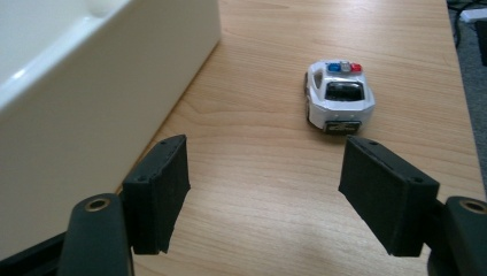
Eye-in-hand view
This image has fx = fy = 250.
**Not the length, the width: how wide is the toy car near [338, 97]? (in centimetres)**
The toy car near [338, 97]: about 4.1 cm.

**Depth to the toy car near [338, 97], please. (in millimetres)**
Its depth is about 157 mm.

